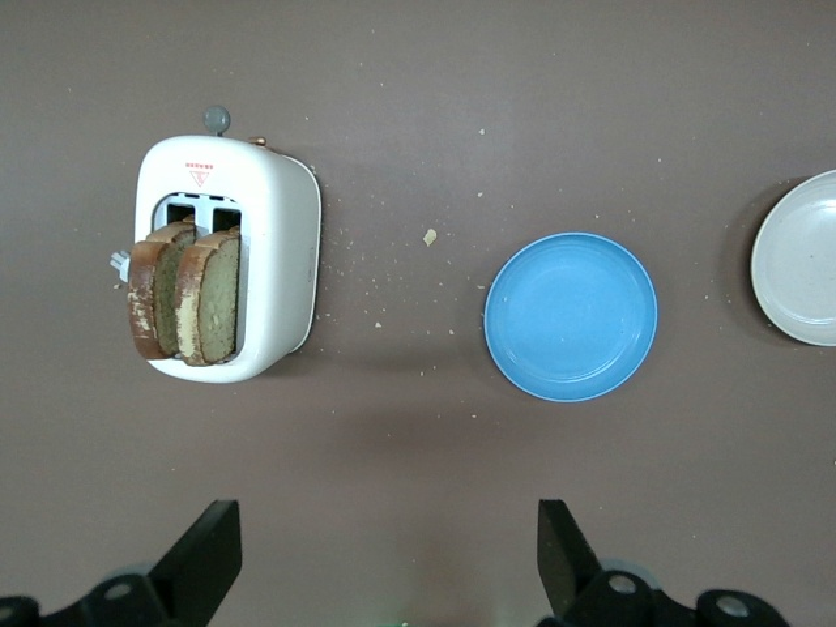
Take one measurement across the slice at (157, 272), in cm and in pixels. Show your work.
Physical size ≈ 10.8 cm
Edge pixels: (145, 358), (165, 226)
Apparent size = √((165 − 145)² + (358 − 226)²) = 134 px
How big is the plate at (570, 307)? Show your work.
Physical size ≈ 19.6 cm
Edge pixels: (485, 317), (656, 317)
Apparent size = 656 − 485 = 171 px
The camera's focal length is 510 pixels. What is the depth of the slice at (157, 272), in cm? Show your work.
Distance = focal length × physical size / apparent size = 510 × 10.8 / 134 = 41.1 cm
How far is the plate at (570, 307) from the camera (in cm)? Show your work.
Distance = focal length × physical size / apparent size = 510 × 19.6 / 171 = 58.5 cm
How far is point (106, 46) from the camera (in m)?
0.570
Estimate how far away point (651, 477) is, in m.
0.632
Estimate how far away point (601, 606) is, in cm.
9.7
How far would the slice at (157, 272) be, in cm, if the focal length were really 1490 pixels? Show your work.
Distance = focal length × physical size / apparent size = 1490 × 10.8 / 134 = 120.1 cm
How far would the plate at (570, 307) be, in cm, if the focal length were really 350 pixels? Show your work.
Distance = focal length × physical size / apparent size = 350 × 19.6 / 171 = 40.1 cm
